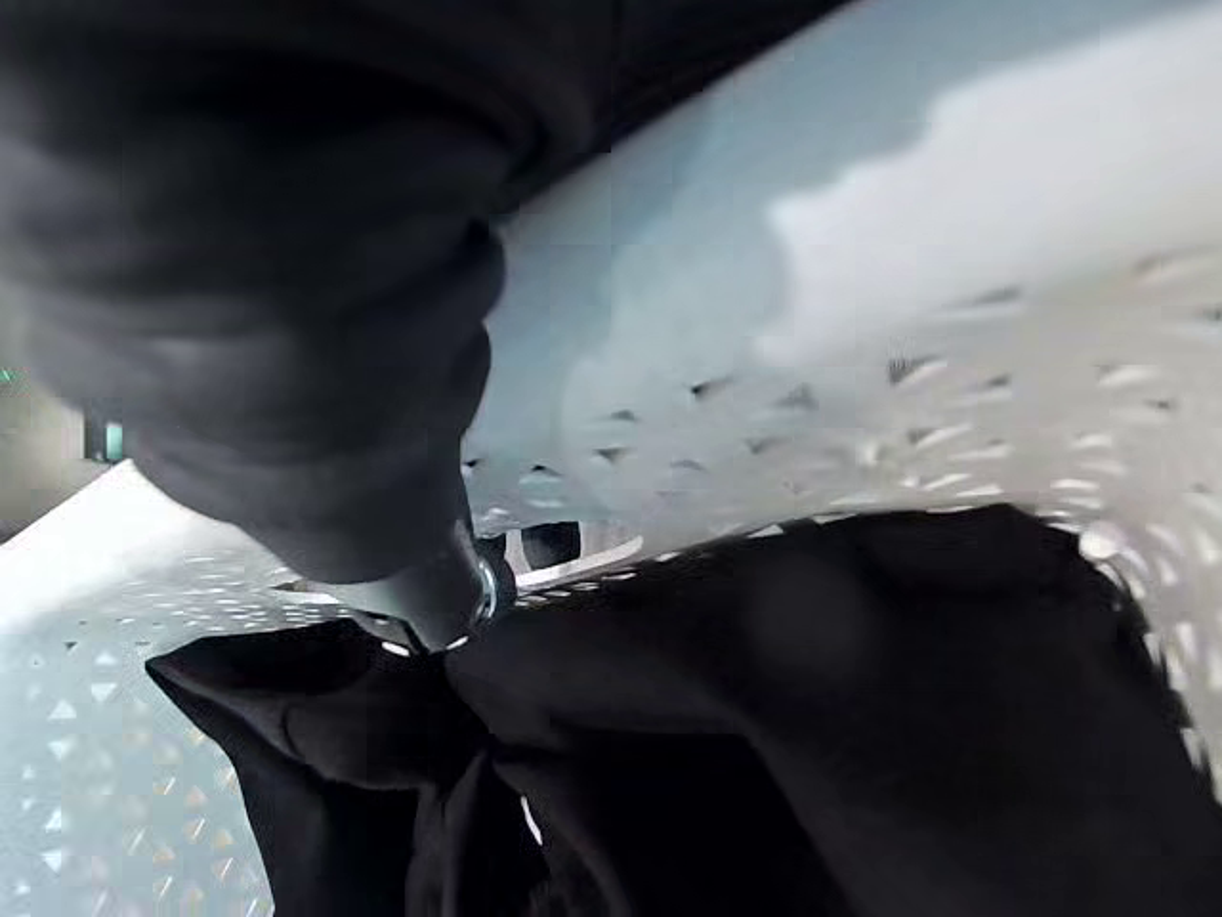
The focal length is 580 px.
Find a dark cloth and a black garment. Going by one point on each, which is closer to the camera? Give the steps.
Dark cloth: at (256, 191), depth ~ 3.9 cm
Black garment: at (961, 734), depth ~ 13.8 cm
Comparison: 3.9 < 13.8
Closer: dark cloth
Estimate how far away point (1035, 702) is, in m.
0.14
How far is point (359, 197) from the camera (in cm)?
4.2
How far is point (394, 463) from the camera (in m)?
0.07
